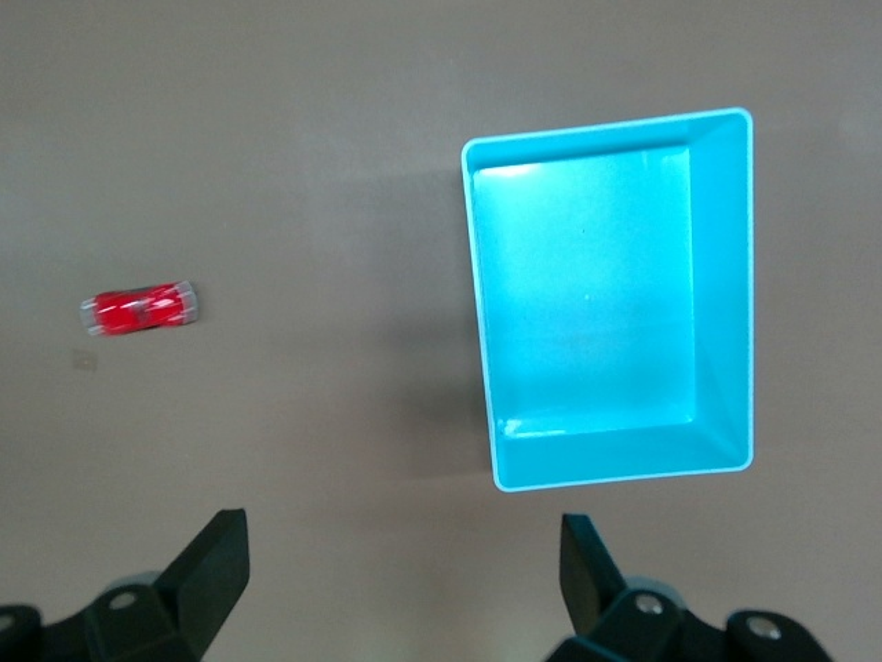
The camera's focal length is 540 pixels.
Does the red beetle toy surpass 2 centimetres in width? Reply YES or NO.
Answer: YES
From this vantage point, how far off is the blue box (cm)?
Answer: 55.2
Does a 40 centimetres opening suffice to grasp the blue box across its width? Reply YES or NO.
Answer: YES
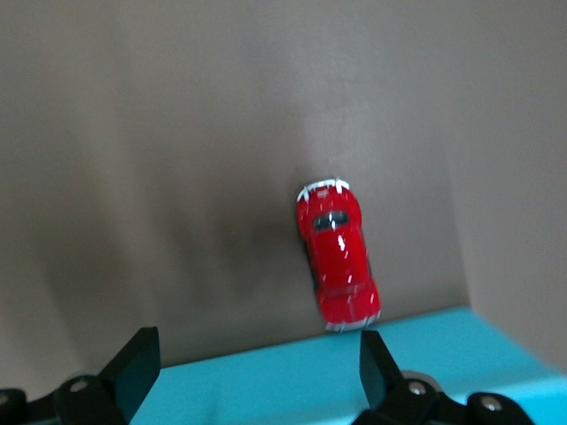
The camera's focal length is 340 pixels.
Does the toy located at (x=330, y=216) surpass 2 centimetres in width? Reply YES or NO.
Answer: YES
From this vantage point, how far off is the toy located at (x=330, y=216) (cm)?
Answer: 23.8
